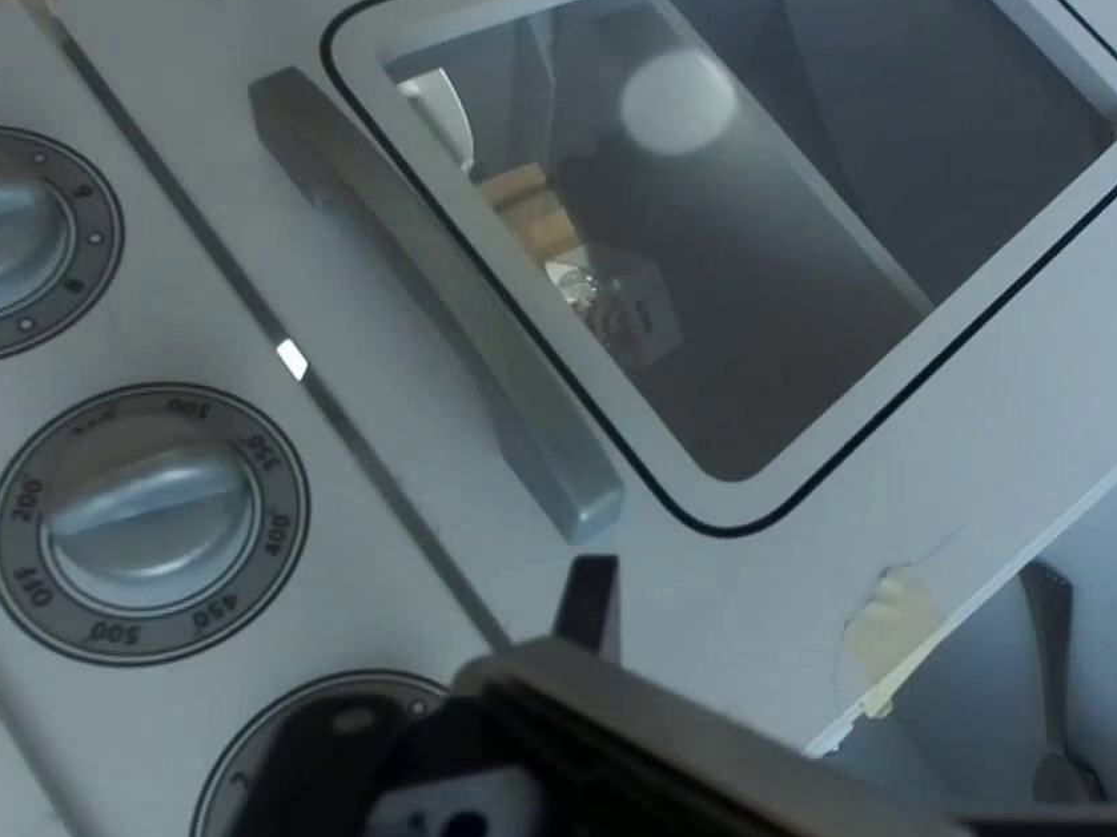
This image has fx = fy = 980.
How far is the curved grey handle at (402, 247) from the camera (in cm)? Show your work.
Real size: about 12.5 cm
Edges: (270, 74), (612, 522)
Apparent size = sqrt((612 - 270)^2 + (522 - 74)^2) = 564 px
Distance = focal length * real size / apparent size = 980 * 12.5 / 564 = 21.7 cm
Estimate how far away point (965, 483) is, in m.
0.235
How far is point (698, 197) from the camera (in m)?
0.265
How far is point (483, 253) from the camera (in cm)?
22.9
